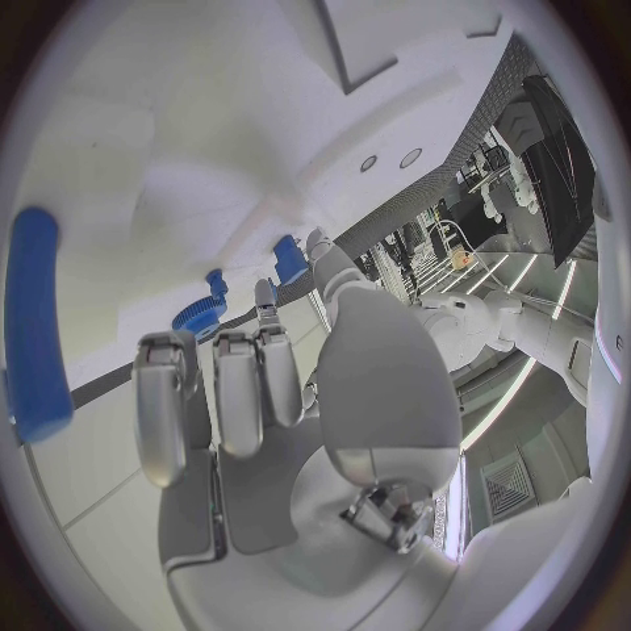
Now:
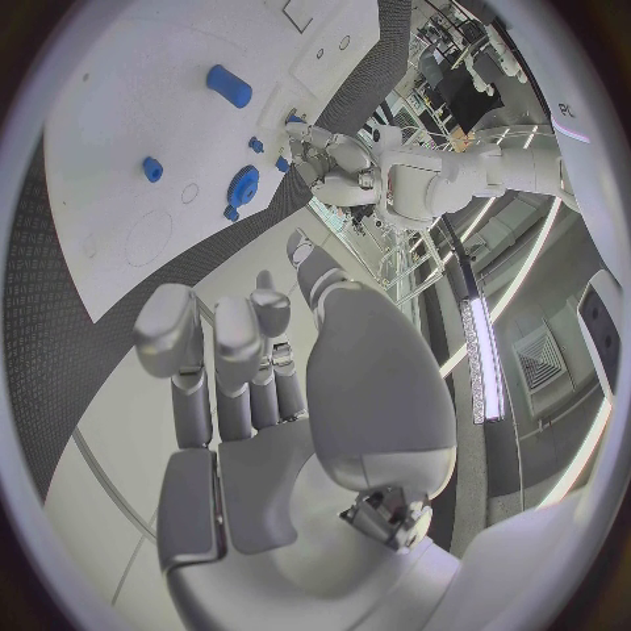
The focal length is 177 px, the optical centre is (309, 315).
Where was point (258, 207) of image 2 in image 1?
[230, 317]
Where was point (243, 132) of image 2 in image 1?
[191, 268]
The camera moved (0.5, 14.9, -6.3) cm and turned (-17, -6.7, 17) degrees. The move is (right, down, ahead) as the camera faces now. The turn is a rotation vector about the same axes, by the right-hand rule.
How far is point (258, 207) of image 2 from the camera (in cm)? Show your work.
Match in image 1: (230, 317)
Lens distortion: too large to triangulate
Estimated depth ~ 36.6 cm
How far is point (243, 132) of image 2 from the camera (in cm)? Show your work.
Match in image 1: (191, 268)
Lens distortion: too large to triangulate
Estimated depth ~ 16.4 cm
